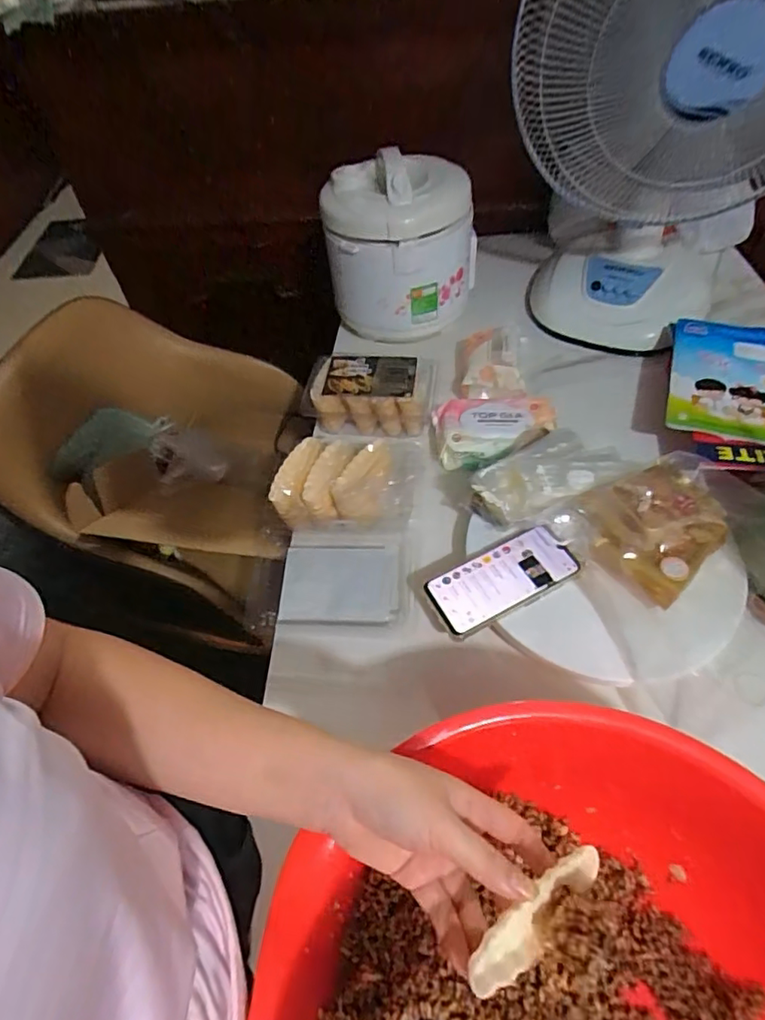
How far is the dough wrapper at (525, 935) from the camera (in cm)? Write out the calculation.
Endpoints: (596, 848), (472, 993)
True size ≈ 10.7 cm
Size in pixels = √((596 − 472)² + (993 − 848)²) = 191 px
Focal length ≈ 560 px
Distance from the camera = focal length × true size / size in pixels = 560 × 10.7 / 191 = 31.4 cm
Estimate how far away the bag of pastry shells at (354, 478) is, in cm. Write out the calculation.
Endpoints: (271, 483), (414, 483)
True size ≈ 18.8 cm
Size in pixels = 414 − 271 = 143 px
Distance from the camera = focal length × true size / size in pixels = 560 × 18.8 / 143 = 73.6 cm
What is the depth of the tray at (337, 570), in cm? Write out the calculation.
Endpoints: (254, 575), (408, 574)
True size ≈ 18.9 cm
Size in pixels = √((408 − 254)² + (575 − 574)²) = 154 px
Distance from the camera = focal length × true size / size in pixels = 560 × 18.9 / 154 = 68.7 cm
